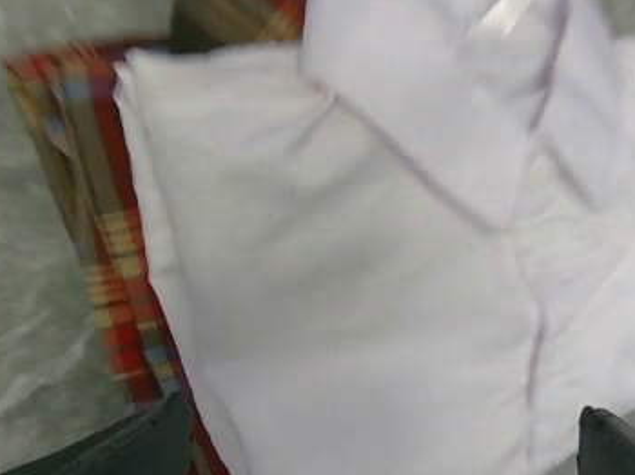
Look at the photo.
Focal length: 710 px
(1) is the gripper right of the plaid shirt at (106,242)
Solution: yes
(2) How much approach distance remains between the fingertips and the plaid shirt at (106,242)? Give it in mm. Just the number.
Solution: 102
